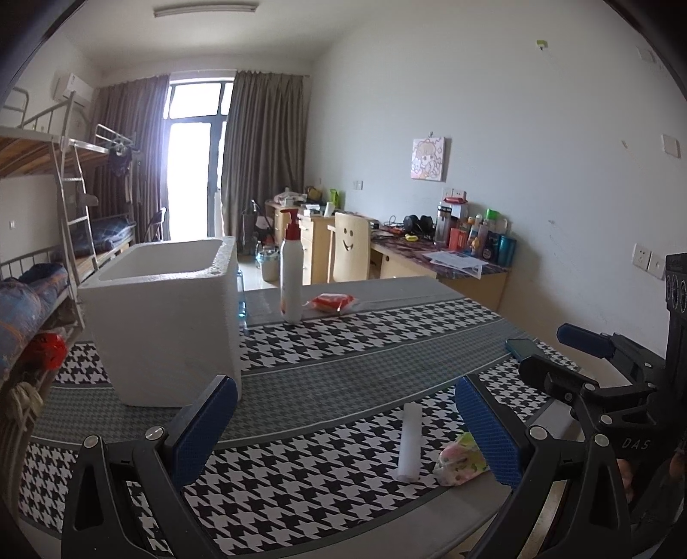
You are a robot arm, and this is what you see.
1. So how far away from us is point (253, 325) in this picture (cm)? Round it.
roughly 45 cm
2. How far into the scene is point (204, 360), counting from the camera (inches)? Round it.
roughly 9 in
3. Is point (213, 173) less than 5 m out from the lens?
yep
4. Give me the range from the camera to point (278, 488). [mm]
roughly 189 mm
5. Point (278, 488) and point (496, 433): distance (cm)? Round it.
roughly 21 cm
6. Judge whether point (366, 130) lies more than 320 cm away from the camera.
nope
